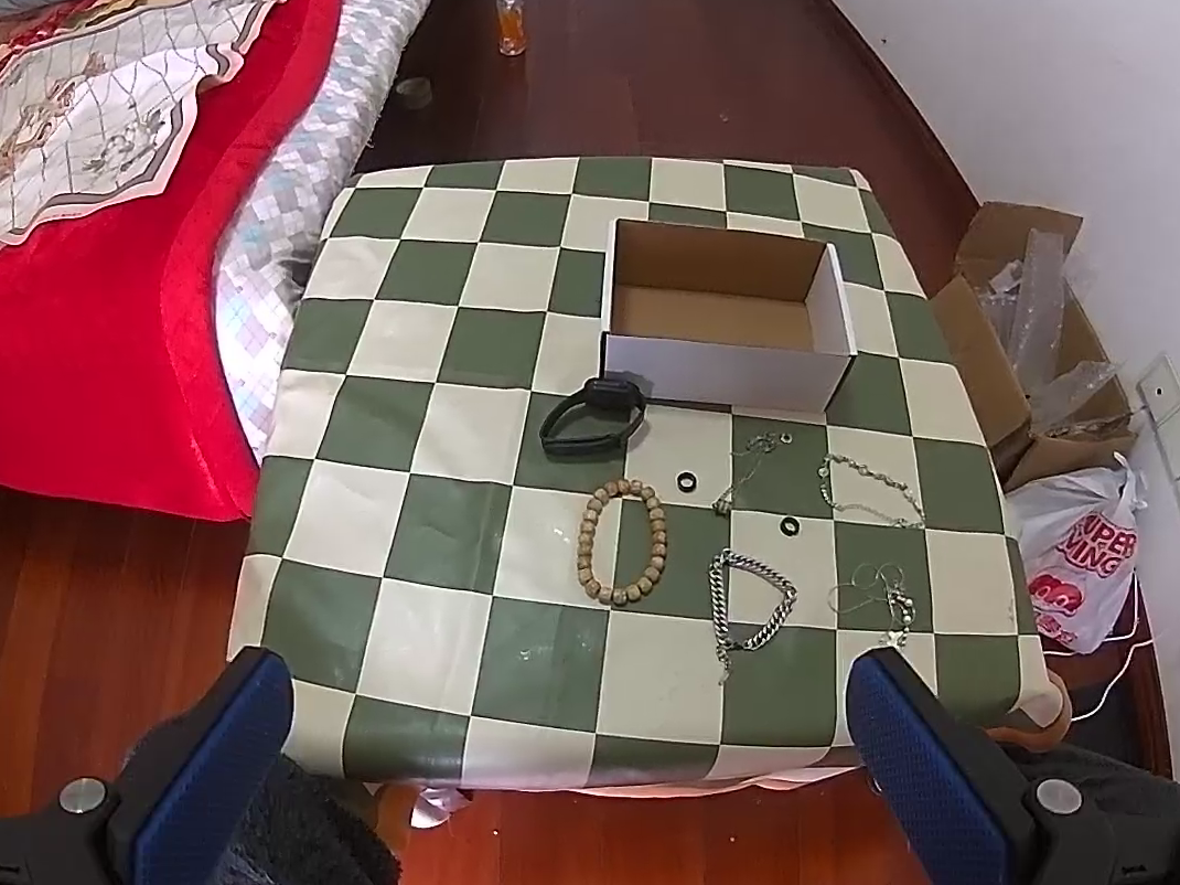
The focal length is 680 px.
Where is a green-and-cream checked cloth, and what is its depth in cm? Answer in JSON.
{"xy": [409, 569], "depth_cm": 44.2}
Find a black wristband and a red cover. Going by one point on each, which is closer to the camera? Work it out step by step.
Black wristband: pixel (612, 395), depth ≈ 48.1 cm
Red cover: pixel (66, 370), depth ≈ 55.8 cm
Compare the depths: 48.1 < 55.8
Closer to the camera: black wristband
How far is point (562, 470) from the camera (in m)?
0.480
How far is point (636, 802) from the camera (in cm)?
74.7
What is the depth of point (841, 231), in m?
0.616
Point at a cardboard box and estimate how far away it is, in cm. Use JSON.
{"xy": [710, 315], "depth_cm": 55.2}
